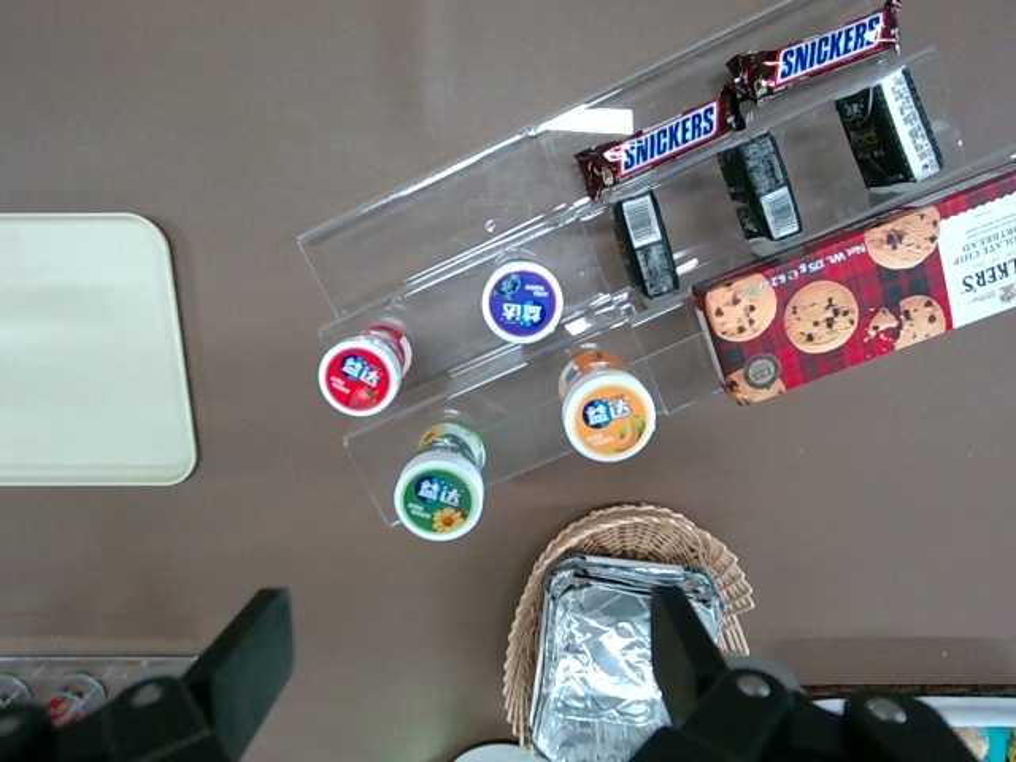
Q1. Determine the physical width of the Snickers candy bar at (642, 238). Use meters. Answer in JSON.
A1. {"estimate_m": 0.032}

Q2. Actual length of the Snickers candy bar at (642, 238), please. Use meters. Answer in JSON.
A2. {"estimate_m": 0.071}

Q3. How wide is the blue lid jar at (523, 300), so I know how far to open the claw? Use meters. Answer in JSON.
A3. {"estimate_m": 0.052}

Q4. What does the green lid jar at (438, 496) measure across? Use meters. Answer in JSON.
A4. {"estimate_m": 0.052}

